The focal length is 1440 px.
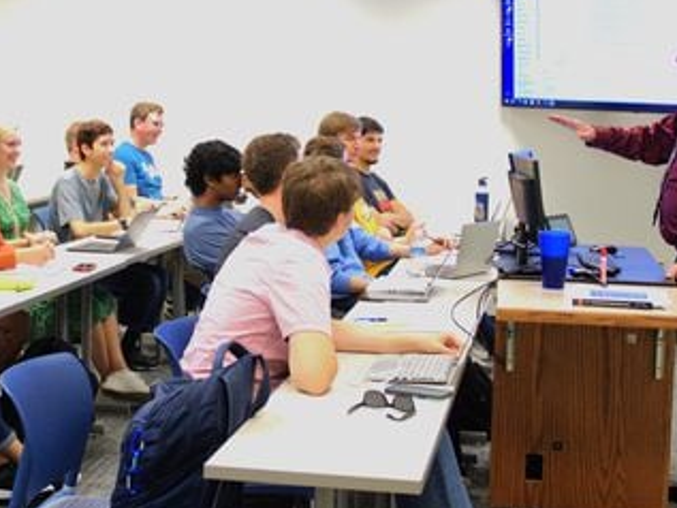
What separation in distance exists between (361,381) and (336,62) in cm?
570

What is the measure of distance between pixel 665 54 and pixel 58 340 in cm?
397

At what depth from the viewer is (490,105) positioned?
8937mm

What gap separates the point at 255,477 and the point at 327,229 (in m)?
0.92

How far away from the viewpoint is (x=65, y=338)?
234 inches

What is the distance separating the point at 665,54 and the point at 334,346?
4.80m

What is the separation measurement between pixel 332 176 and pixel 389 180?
555 centimetres

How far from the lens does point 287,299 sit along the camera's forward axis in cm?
333

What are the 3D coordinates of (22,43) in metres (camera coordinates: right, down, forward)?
(-2.05, -1.36, 9.30)

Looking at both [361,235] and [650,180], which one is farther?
[650,180]

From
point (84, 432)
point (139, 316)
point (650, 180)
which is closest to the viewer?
point (84, 432)

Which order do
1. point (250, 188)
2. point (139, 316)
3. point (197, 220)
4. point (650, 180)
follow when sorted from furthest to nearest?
point (650, 180) > point (139, 316) > point (197, 220) > point (250, 188)

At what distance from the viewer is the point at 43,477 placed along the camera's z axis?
3095 millimetres

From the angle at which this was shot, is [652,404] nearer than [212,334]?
No

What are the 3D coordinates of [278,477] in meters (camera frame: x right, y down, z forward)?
(-0.11, 0.43, 2.73)

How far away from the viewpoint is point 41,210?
7921 millimetres

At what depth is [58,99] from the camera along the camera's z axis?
9280 mm

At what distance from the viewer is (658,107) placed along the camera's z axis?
7960 millimetres

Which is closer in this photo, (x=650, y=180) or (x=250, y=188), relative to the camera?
(x=250, y=188)

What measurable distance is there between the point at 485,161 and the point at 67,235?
3.08 metres

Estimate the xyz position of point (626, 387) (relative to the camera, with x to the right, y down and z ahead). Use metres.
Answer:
(0.91, 0.42, 4.57)

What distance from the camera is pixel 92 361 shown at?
6.49 m

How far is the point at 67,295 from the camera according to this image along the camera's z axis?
5.99 metres
